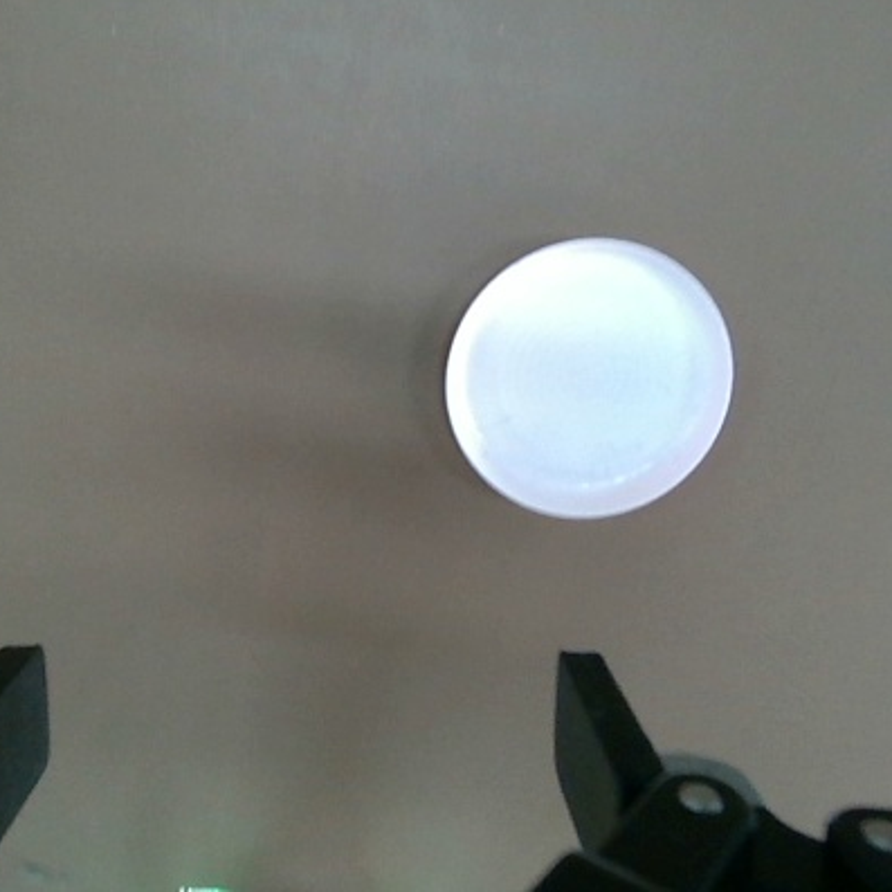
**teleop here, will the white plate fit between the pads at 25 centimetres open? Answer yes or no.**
Yes

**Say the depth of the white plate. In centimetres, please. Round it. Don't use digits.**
Fifty-eight centimetres

